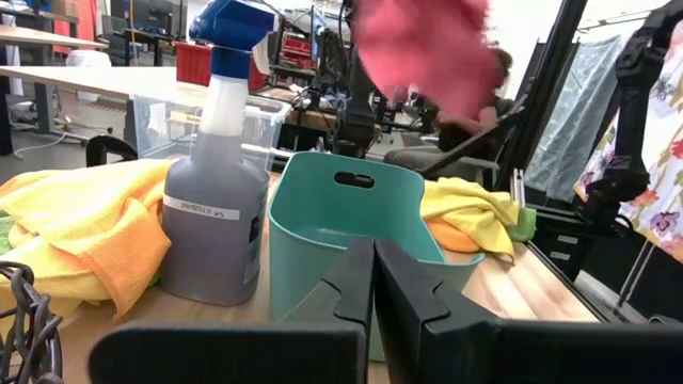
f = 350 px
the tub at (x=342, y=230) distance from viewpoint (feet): 1.8
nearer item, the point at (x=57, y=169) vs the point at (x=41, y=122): point at (x=57, y=169)
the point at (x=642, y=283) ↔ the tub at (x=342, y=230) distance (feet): 8.1
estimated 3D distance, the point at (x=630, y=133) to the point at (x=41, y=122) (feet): 13.5
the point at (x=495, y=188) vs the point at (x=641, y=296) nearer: point at (x=495, y=188)
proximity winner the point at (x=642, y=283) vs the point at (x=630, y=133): point at (x=630, y=133)
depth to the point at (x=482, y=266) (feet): 1.7
